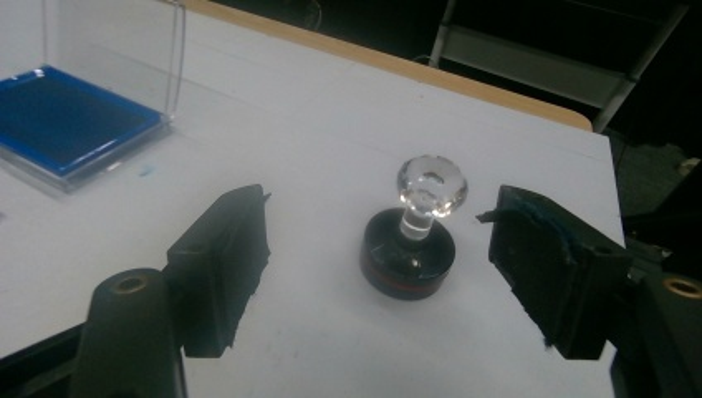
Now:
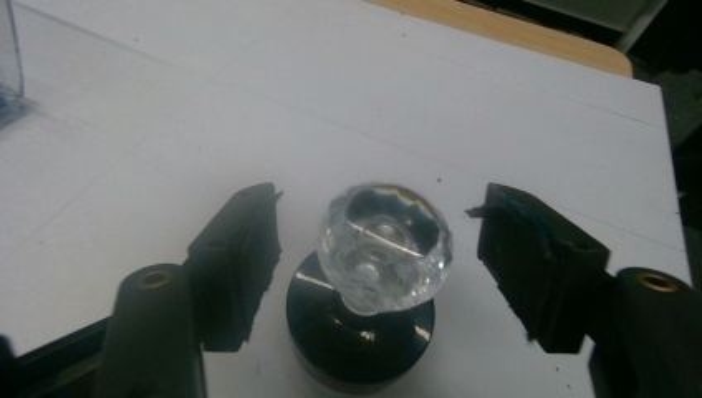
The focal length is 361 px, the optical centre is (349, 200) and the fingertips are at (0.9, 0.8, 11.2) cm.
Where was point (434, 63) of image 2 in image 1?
[444, 116]
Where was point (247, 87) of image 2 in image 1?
[313, 124]
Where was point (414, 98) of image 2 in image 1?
[431, 138]
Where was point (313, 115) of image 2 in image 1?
[360, 144]
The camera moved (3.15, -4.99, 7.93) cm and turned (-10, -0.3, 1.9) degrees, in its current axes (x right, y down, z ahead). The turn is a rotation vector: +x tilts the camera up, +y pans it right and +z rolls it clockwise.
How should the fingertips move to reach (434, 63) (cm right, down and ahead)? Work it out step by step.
Match in image 1: (444, 116)
Lens distortion: small
Corrected for the turn = (444, 116) rotated by (10, 0.3, -1.9) degrees = (448, 42)
Shift in y = 42 - 63 = -21 px
Pixels from centre = 42 - 200 = -158 px
Depth = (focal length × move down - pixels from centre × move ahead) / shift = (361 × (-4.99) - (-158) × 7.93) / (-21) = (-1801.39 - (-1252.94)) / (-21) = -548.45 / (-21) = 26.1 cm
Right of the camera = (x - centre x) × depth / focal length = (434 - 349) × 26.1 / 361 = 6.1 cm
Down from the camera = (y - centre y) × depth / focal length = (63 - 200) × 26.1 / 361 = -9.9 cm
From the fingertips = (right, down, depth) - fingertips = (6.1, -9.9, 26.1) - (0.9, 0.8, 11.2) = (5.2, -10.7, 14.9) cm
Between the fingers? no
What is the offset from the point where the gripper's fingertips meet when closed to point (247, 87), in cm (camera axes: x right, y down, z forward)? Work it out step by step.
Match in image 1: (313, 124)
Lens distortion: small
Corrected for the turn = (313, 124) rotated by (10, 0.3, -1.9) degrees = (309, 56)
Shift in x = 309 - 247 = 62 px
Pixels from centre = 309 - 349 = -40 px
Depth = (focal length × move right - pixels from centre × move ahead) / shift = (361 × 3.15 - (-40) × 7.93) / 62 = (1137.15 - (-317.2)) / 62 = 1454.35 / 62 = 23.5 cm
Right of the camera = (x - centre x) × depth / focal length = (247 - 349) × 23.5 / 361 = -6.6 cm
Down from the camera = (y - centre y) × depth / focal length = (87 - 200) × 23.5 / 361 = -7.4 cm
From the fingertips = (right, down, depth) - fingertips = (-6.6, -7.4, 23.5) - (0.9, 0.8, 11.2) = (-7.5, -8.2, 12.3) cm
Between the fingers? no
